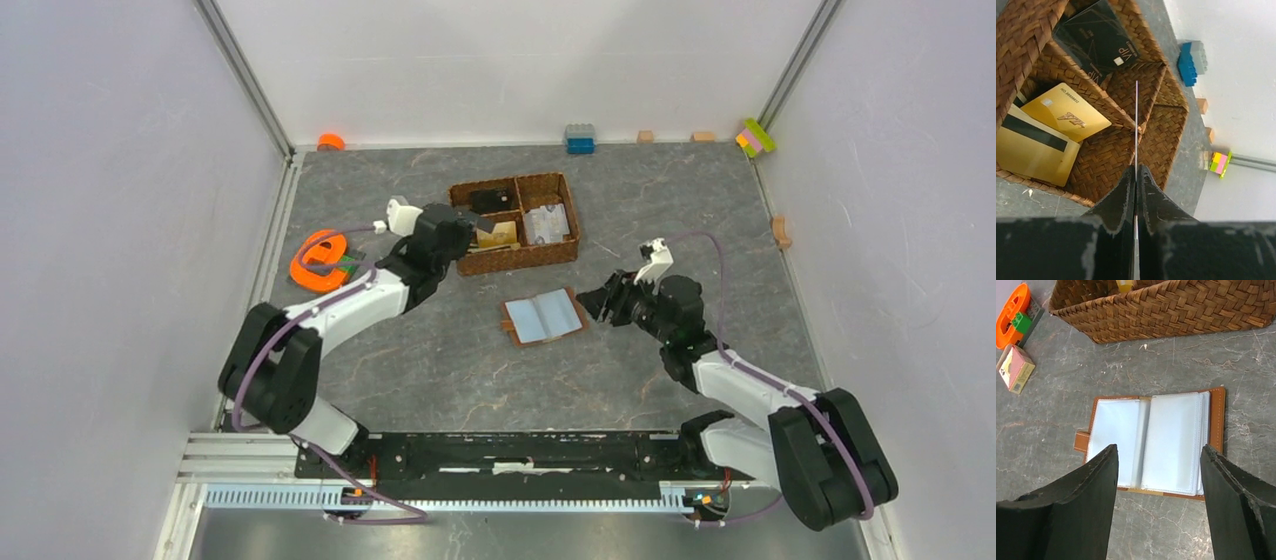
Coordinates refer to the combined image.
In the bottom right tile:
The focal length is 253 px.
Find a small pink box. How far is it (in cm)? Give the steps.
Position in the image: (1015, 367)
Opposite edges: (1005, 386), (1025, 352)
Size in the image = √((1025 − 1005)² + (386 − 352)²) = 39 px
True size ≈ 7.4 cm
Distance = focal length × true size / size in the image = 253 × 7.4 / 39 = 48.0 cm
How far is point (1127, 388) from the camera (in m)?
0.313
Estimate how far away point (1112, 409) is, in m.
0.283
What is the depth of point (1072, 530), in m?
0.072
